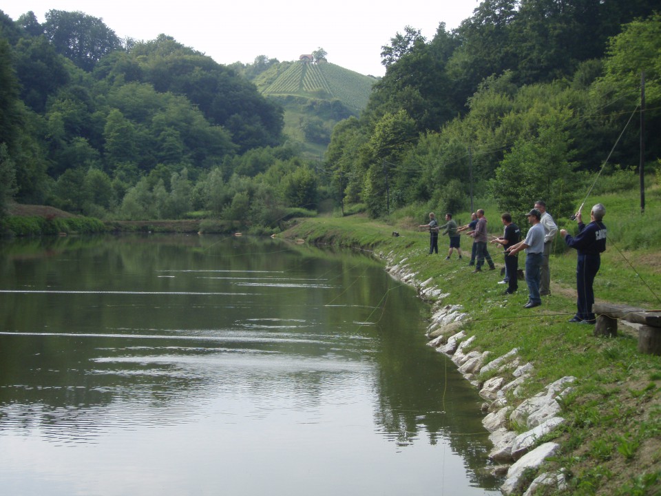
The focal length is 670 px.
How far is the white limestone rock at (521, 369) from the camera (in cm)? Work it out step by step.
Edge pixels: (512, 374), (533, 365)
Actual span ≈ 36.0 cm
Span in pixels = √((533 − 512)² + (374 − 365)²) = 23 px
Depth = focal length × actual span ÷ span in pixels = 670 × 36.0 ÷ 23 = 1048.7 cm
